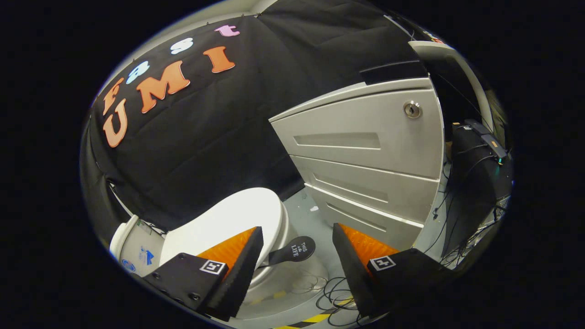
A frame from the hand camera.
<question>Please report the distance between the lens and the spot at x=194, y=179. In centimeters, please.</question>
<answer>90.5 cm</answer>
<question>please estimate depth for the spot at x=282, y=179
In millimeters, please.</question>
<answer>1268 mm</answer>
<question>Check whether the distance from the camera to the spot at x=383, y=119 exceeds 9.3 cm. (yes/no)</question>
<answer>yes</answer>
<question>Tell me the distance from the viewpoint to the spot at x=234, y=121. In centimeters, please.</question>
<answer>89.7 cm</answer>
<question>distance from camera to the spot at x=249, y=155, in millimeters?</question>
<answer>1050 mm</answer>
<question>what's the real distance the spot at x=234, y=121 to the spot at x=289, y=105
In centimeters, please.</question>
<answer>43.3 cm</answer>
